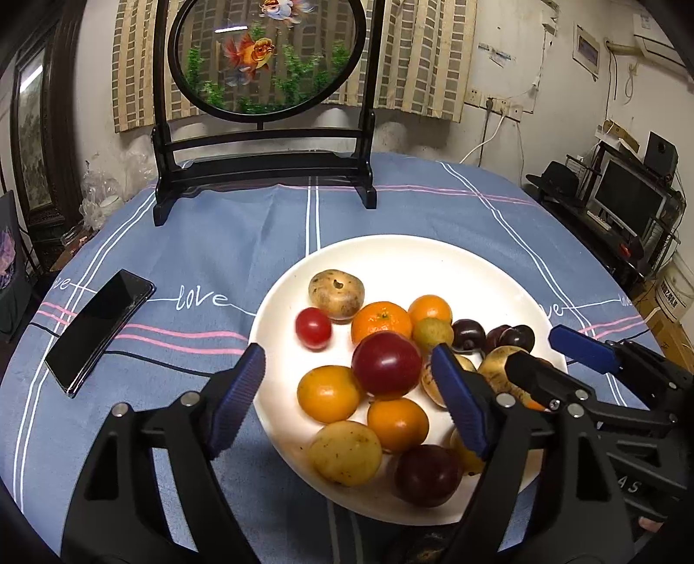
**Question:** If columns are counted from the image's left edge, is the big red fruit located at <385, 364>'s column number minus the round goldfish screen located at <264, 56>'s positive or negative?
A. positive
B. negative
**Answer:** A

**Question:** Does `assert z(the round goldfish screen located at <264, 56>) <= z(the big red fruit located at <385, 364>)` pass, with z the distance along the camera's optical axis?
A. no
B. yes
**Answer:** A

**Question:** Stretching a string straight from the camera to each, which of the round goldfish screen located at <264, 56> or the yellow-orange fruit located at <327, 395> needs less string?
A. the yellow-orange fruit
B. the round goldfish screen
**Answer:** A

